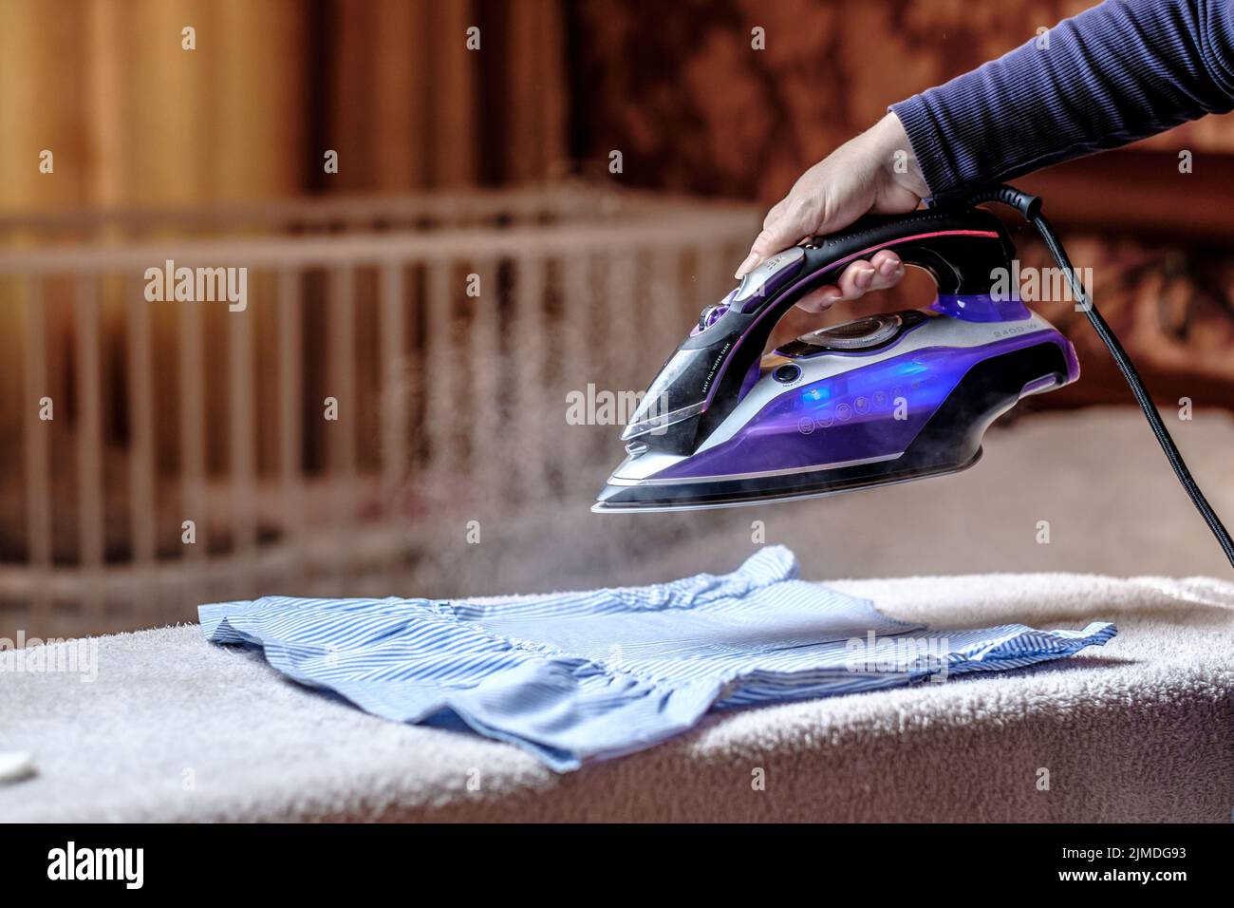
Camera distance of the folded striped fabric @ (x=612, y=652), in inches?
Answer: Approximately 44.2 inches.
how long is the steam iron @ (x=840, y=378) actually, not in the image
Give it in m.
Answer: Approximately 0.280 meters.
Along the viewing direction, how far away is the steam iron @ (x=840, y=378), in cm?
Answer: Approximately 113.9 centimeters.
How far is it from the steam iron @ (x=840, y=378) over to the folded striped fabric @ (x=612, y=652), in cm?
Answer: Approximately 20.8 centimeters.
